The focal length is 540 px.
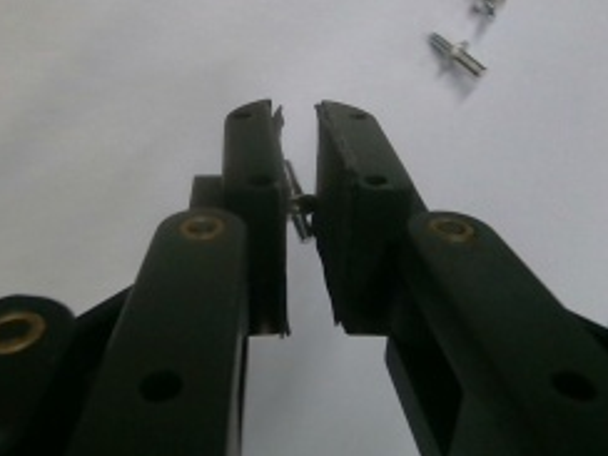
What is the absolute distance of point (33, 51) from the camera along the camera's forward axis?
0.133 meters

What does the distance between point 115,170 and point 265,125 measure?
0.166ft

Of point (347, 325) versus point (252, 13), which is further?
point (252, 13)

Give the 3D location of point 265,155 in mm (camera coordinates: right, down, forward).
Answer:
(-7, -13, 97)

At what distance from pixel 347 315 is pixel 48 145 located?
89 mm

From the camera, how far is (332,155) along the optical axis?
0.335 feet

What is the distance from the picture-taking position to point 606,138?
0.571 ft

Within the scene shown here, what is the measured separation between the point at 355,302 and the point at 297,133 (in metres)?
0.068

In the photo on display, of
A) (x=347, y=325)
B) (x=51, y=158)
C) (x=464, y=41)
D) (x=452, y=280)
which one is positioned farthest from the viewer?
(x=464, y=41)

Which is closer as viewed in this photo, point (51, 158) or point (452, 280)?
point (452, 280)

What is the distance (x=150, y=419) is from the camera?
0.166 ft

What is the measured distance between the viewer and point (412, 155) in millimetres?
157

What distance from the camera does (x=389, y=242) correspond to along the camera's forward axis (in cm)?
9.0

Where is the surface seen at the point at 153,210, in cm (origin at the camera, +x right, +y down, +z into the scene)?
(-3.9, -0.5, 13.8)

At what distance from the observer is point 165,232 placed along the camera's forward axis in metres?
0.079

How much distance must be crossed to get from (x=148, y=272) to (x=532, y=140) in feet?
0.445

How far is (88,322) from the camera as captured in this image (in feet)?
0.232

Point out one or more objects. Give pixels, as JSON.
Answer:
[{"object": "small metal screw", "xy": [297, 200]}]
